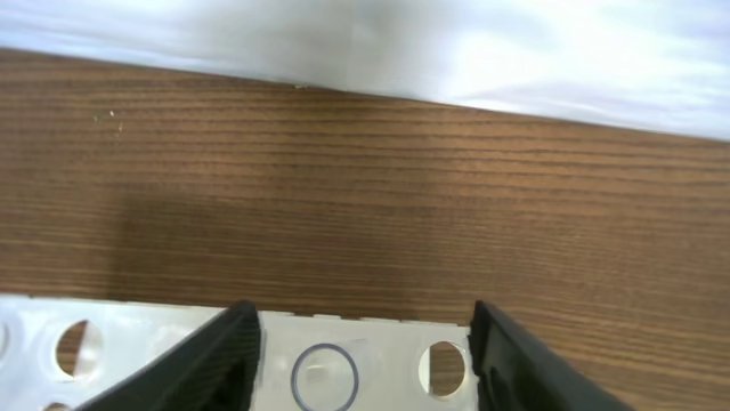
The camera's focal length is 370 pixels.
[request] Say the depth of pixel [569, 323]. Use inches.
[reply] 8.9 in.
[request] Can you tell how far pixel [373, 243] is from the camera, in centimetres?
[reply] 22.6 cm.
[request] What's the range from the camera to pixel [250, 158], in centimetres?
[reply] 23.3 cm.
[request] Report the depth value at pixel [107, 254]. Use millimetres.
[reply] 211 mm.
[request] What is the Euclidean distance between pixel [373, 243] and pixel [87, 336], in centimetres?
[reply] 14.5 cm.
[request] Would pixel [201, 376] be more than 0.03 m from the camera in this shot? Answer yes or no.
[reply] Yes.
